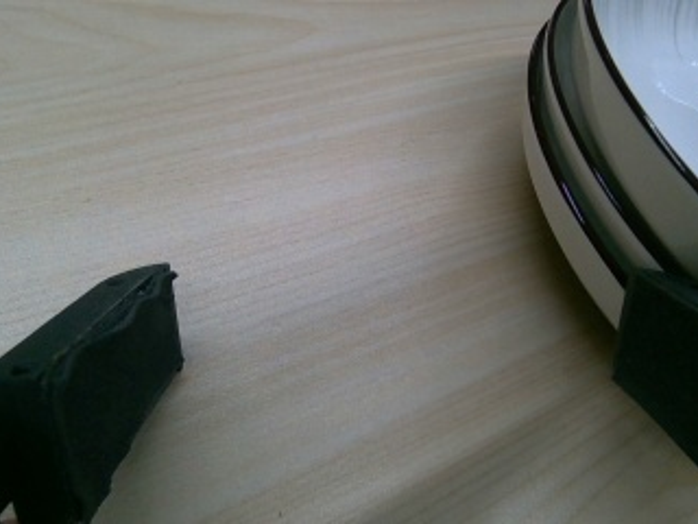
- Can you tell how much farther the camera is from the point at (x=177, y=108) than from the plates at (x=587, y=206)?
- 3.4 cm.
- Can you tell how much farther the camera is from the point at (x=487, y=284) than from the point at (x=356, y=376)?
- 2.1 cm.
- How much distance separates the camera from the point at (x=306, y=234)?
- 12.2 cm.
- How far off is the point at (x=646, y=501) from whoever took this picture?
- 10.5 cm.
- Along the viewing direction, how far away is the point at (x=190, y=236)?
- 11.5 cm.
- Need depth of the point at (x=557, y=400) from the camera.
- 11.4 cm.
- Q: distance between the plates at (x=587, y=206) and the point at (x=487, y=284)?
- 3.4 cm.
